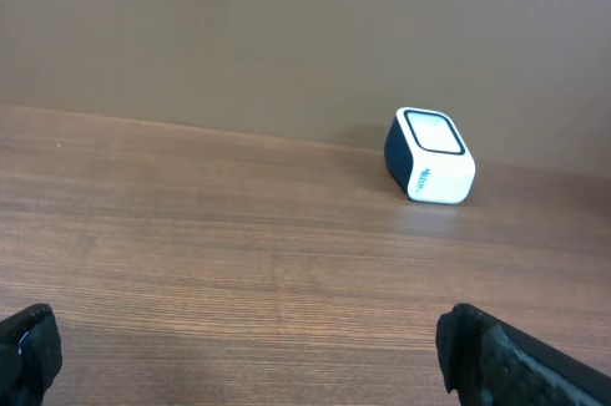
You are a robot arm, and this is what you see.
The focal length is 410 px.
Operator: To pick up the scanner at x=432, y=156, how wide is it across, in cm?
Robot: Probably around 11.5 centimetres.
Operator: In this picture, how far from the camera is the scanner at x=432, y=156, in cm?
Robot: About 50.9 centimetres.
